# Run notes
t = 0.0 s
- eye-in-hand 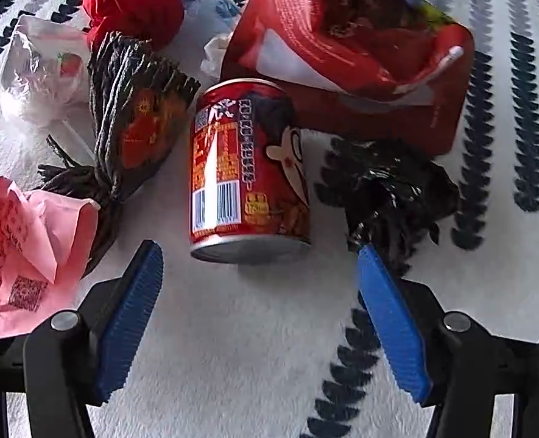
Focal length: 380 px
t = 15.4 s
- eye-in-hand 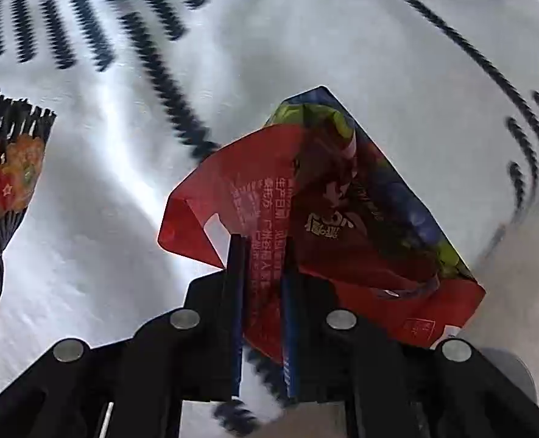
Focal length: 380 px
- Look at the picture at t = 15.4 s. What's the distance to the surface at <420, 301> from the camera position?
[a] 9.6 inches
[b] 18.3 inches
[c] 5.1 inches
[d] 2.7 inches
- [c]
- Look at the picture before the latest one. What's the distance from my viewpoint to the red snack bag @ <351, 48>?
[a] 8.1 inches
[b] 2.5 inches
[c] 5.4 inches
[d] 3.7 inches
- [c]
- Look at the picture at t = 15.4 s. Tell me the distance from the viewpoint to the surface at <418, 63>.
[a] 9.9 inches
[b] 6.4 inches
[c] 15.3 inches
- [c]
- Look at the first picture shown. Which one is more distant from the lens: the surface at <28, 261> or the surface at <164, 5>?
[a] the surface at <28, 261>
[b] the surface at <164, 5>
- [b]
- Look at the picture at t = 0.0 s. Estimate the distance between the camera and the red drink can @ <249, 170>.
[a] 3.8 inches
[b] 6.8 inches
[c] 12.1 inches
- [b]
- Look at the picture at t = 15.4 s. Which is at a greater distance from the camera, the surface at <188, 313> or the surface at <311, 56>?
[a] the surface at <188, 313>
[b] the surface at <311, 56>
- [b]
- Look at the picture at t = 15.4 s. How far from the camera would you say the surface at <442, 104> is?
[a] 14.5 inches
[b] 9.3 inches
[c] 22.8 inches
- [a]
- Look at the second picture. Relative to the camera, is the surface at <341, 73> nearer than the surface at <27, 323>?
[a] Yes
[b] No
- [b]
